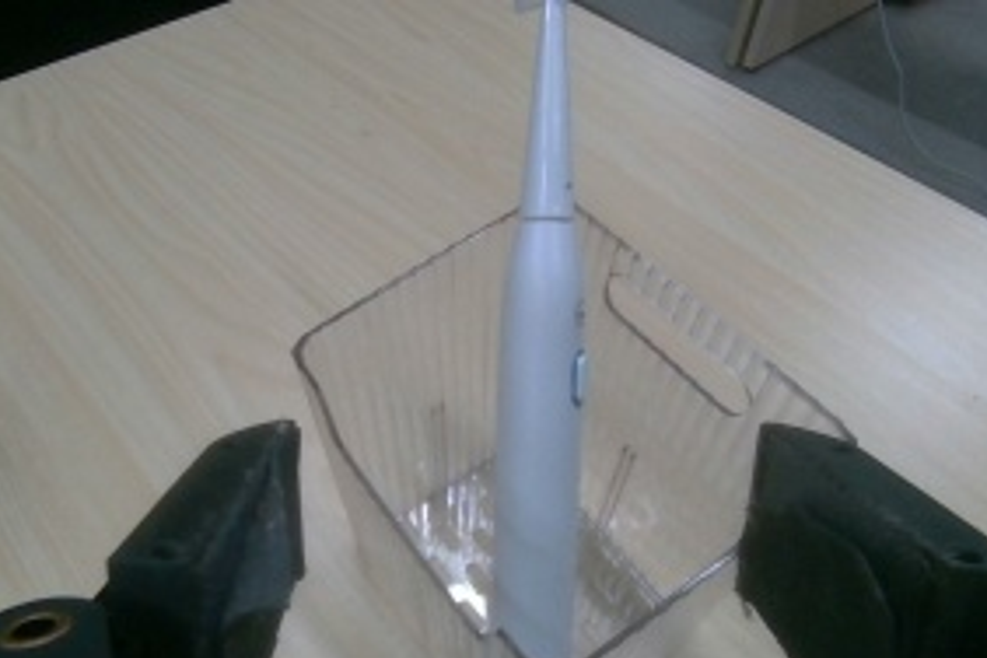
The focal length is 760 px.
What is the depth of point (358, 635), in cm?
26.1
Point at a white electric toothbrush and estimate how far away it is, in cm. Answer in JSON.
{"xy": [540, 404], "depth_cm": 20.6}
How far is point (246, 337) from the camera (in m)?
0.340
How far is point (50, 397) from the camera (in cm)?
32.0
